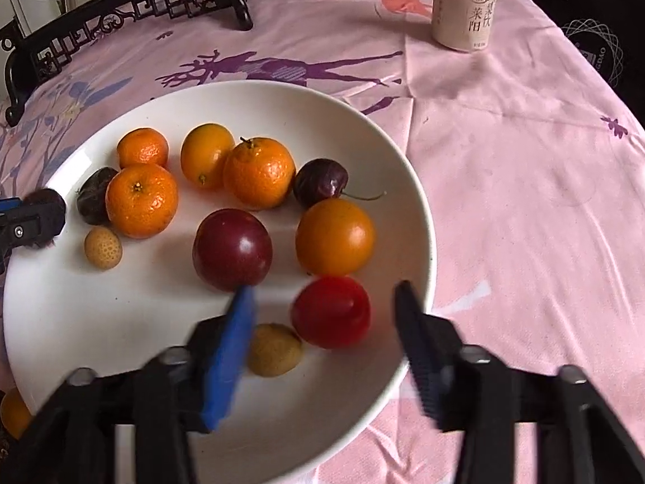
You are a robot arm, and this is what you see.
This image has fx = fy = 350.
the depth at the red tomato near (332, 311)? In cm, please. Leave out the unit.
13.0
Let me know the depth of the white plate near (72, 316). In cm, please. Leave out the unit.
15.7
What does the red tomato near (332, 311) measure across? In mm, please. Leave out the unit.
32
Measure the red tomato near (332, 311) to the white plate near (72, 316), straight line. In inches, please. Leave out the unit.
6.3
